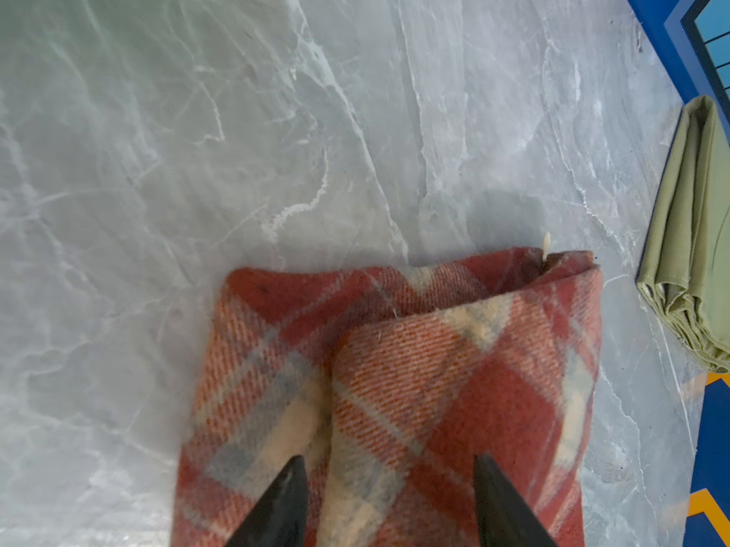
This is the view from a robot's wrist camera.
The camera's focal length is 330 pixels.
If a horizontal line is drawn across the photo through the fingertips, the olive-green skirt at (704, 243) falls above it.
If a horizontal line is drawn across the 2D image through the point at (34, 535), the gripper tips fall above it.
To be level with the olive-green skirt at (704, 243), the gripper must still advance 0.212 m.
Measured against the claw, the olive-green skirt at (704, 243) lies right.
